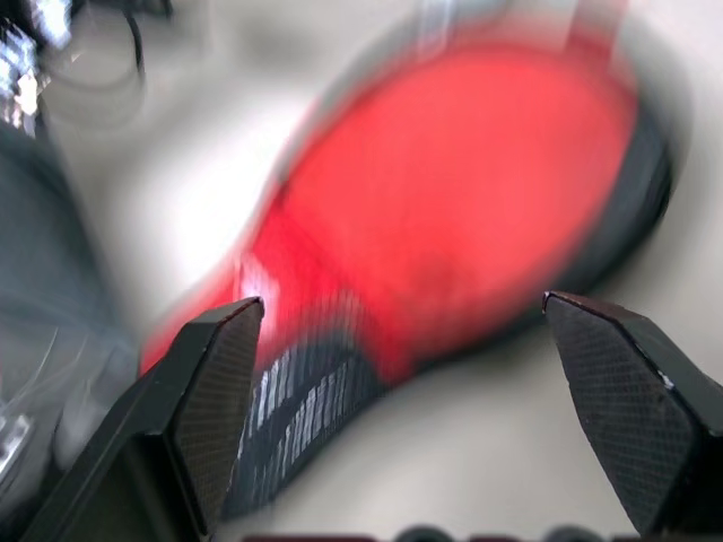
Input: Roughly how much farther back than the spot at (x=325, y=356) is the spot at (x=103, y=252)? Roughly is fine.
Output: 4 in
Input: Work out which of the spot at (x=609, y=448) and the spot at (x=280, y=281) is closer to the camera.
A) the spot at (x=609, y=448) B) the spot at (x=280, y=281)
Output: A) the spot at (x=609, y=448)
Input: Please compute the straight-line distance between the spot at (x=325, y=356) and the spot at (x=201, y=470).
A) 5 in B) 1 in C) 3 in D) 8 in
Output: A) 5 in
